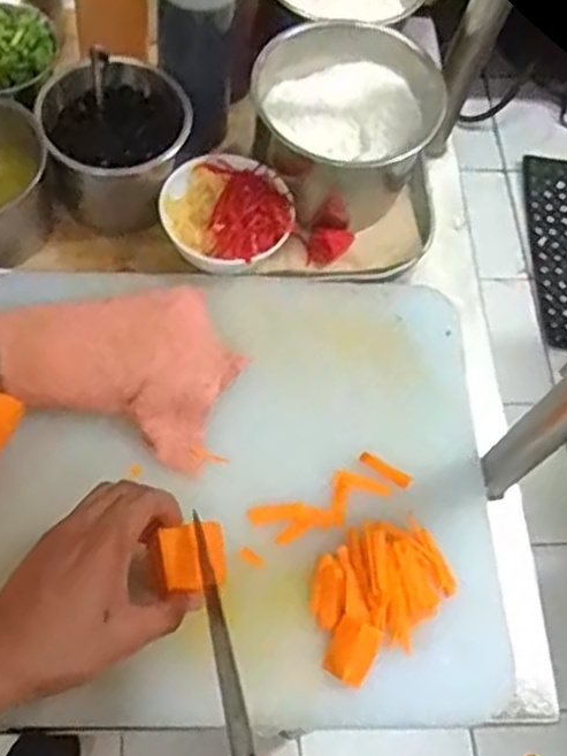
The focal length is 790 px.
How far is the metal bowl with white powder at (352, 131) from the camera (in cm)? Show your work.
Endpoints: (353, 22), (353, 233)
Real size ~ 18.4 cm
Size in pixels = 233 - 22 = 211 px
Distance from the camera = focal length * real size / size in pixels = 790 * 18.4 / 211 = 68.9 cm
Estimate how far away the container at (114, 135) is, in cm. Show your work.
Endpoints: (114, 56), (114, 235)
Real size ~ 15.0 cm
Size in pixels = 235 - 56 = 179 px
Distance from the camera = focal length * real size / size in pixels = 790 * 15.0 / 179 = 66.2 cm
